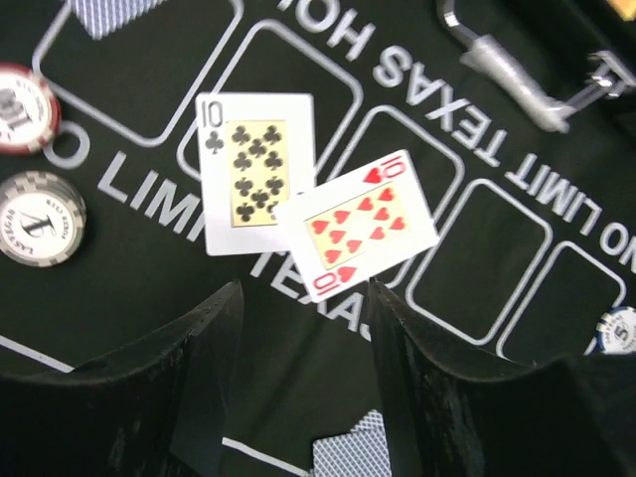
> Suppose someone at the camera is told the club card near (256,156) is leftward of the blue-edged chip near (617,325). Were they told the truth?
yes
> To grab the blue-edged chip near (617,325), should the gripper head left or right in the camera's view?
right
